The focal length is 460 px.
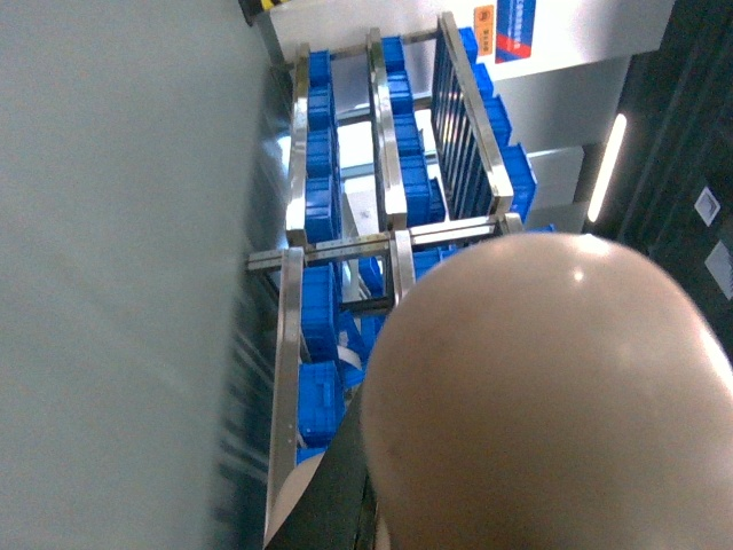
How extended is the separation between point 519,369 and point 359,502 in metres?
0.032

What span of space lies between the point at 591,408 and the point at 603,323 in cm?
1.3

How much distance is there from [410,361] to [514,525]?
0.088 ft

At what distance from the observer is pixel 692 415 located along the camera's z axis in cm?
6.2

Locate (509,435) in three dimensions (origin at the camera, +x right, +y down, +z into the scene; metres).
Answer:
(0.018, 0.021, 0.063)

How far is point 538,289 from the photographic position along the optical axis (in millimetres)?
71

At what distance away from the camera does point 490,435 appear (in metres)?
0.064

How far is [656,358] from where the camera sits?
0.211ft

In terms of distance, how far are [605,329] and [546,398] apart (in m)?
0.014

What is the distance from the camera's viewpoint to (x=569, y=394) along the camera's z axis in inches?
2.48

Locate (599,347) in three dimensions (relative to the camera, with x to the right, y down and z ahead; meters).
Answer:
(0.032, 0.009, 0.065)

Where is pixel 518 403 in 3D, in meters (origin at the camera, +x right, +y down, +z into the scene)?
(0.020, 0.017, 0.064)

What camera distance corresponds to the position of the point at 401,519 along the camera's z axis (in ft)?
0.230

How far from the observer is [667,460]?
2.38 inches

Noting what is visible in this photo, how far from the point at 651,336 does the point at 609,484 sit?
2.2cm

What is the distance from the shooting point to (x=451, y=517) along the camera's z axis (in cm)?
6.5

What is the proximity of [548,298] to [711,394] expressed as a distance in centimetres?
2.5

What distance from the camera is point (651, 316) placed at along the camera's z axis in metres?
0.067
